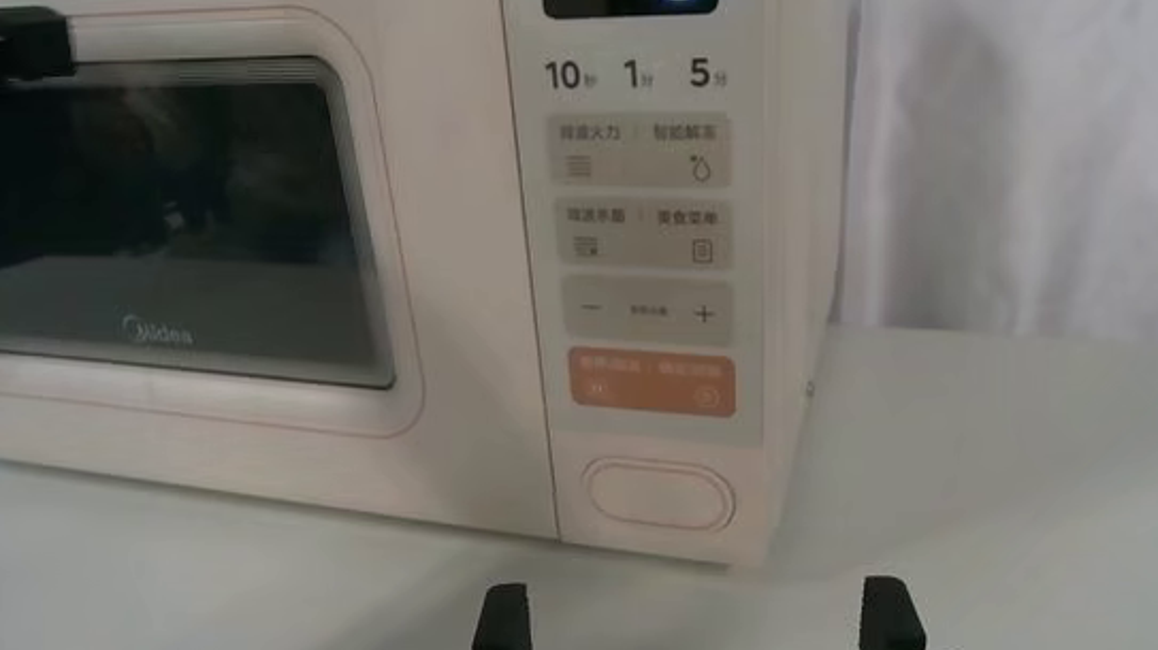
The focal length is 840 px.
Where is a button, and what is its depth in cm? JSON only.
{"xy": [653, 493], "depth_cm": 30.8}
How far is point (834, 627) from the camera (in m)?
0.301
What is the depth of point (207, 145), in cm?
30.6
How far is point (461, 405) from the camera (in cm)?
31.7
